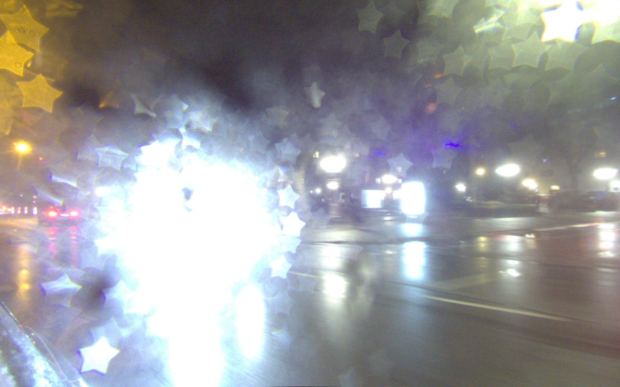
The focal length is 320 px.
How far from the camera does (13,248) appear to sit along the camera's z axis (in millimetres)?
12322

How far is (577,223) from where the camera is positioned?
18.0 meters

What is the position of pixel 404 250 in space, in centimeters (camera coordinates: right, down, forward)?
(320, 182, 1034)

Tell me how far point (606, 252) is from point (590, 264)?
2.48 m

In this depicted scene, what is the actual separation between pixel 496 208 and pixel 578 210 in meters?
9.90

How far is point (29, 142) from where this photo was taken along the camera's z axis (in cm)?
6994

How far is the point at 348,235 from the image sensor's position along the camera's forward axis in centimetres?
1418

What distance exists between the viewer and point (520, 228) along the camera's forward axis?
16.2m

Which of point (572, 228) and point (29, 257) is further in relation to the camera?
point (572, 228)

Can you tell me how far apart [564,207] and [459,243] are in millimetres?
21995

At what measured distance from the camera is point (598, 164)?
56.5 meters

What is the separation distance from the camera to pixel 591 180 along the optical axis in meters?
57.6

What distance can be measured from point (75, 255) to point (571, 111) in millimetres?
50833

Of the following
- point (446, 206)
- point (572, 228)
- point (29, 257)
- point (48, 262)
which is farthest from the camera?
point (446, 206)

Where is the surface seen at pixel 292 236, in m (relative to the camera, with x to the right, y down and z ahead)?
(-0.59, 1.97, 14.67)

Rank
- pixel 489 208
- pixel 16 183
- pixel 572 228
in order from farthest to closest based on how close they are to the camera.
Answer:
pixel 16 183 → pixel 489 208 → pixel 572 228

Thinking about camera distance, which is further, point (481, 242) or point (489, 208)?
point (489, 208)

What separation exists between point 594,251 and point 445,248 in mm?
3787

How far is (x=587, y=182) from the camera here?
58075 millimetres

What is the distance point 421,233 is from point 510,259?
6512 millimetres

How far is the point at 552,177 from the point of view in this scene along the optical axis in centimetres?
6457

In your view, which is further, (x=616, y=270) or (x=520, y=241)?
(x=520, y=241)

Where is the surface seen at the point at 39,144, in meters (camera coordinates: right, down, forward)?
(-59.76, -10.50, 72.41)
